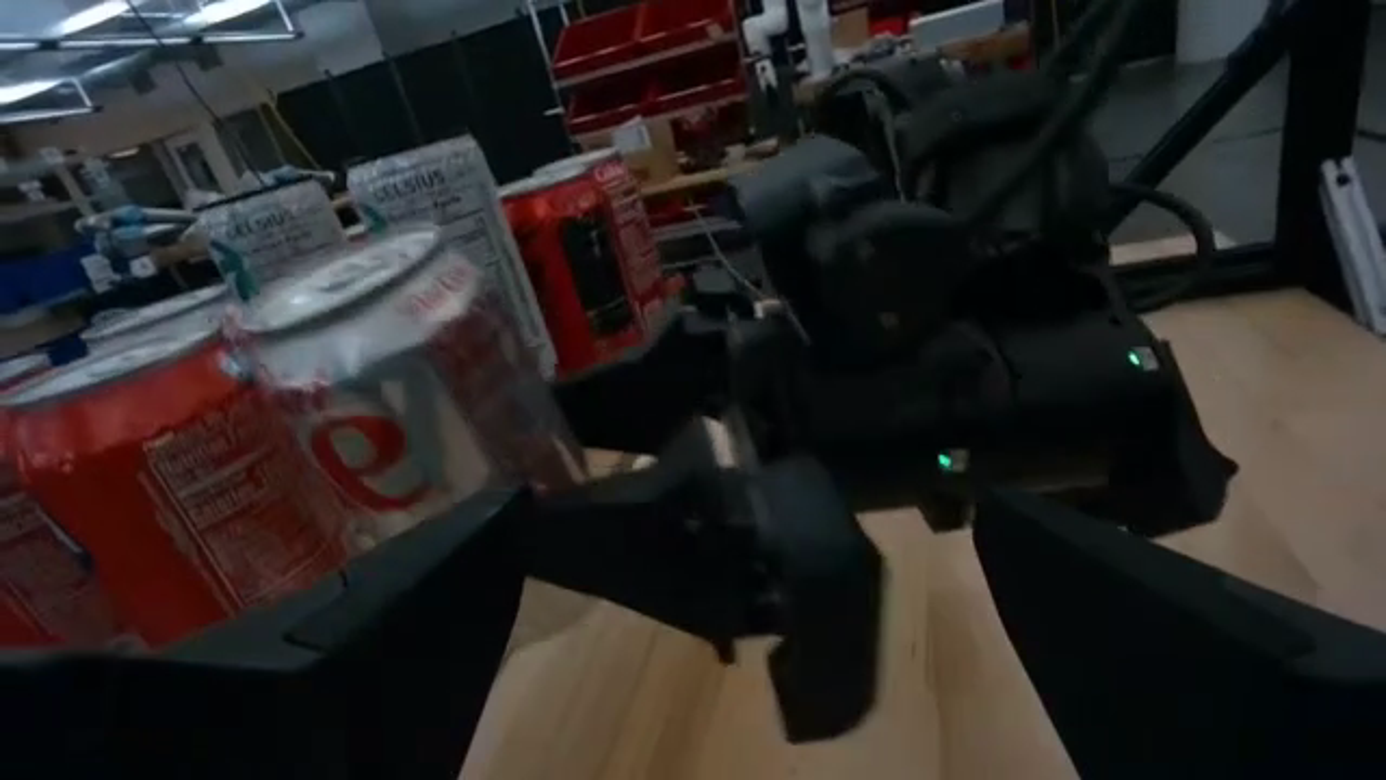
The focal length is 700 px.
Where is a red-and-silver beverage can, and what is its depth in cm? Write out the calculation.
Location: (393, 358)
Edge pixels: (301, 445), (518, 336)
Size in pixels = sqrt((518 - 301)**2 + (445 - 336)**2) = 243 px
True size ~ 6.0 cm
Depth = focal length * true size / size in pixels = 700 * 6.0 / 243 = 17.3 cm
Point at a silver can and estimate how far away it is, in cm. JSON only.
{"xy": [195, 304], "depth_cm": 27.5}
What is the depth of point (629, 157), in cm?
272.2
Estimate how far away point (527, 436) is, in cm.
19.2
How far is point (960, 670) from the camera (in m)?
0.356
